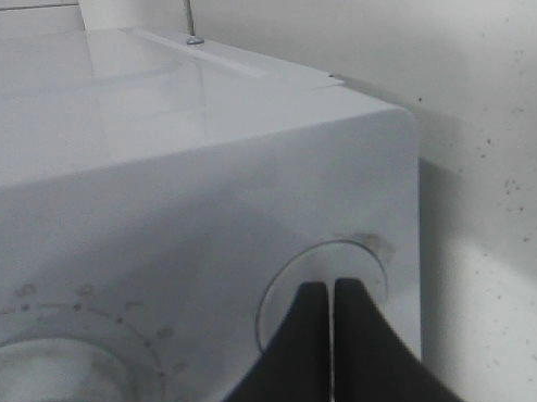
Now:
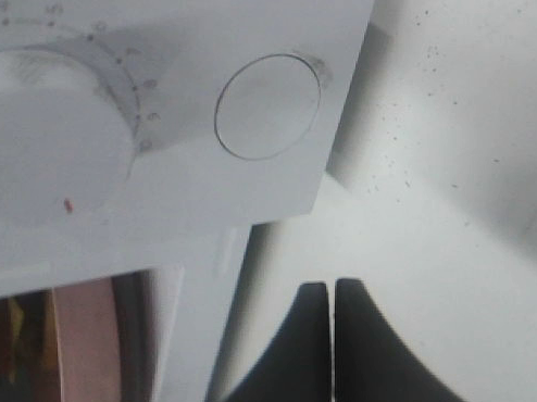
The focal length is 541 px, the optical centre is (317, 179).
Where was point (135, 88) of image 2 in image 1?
[148, 344]
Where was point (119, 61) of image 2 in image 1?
[119, 320]
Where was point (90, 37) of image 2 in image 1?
[77, 306]
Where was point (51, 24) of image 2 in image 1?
[26, 307]
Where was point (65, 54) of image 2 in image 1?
[51, 336]
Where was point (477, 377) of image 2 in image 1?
out of view
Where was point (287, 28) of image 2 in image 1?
[318, 215]
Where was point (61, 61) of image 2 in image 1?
[40, 352]
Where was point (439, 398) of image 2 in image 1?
on the gripper
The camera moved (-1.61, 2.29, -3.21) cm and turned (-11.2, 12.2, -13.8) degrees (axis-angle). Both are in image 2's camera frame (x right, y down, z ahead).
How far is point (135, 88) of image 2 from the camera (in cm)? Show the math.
In image 1: (148, 344)
Lens distortion: small
Without the rotation = (148, 344) rotated by (11.2, -12.2, 13.8) degrees = (-6, 183)
Parallax in x = -6 - 135 = -141 px
Pixels from centre = -6 - 317 = -323 px
Depth = (focal length · move right - pixels from centre · move ahead) / parallax = (541 · (-1.61) - (-323) · (-3.21)) / (-141) = (-871.01 - 1036.83) / (-141) = -1907.84 / (-141) = 13.5 cm
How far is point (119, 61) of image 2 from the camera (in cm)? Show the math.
In image 1: (119, 320)
Lens distortion: small
Without the rotation = (119, 320) rotated by (11.2, -12.2, 13.8) degrees = (-36, 152)
Parallax in x = -36 - 119 = -155 px
Pixels from centre = -36 - 317 = -353 px
Depth = (focal length · move right - pixels from centre · move ahead) / parallax = (541 · (-1.61) - (-353) · (-3.21)) / (-155) = (-871.01 - 1133.13) / (-155) = -2004.14 / (-155) = 12.9 cm
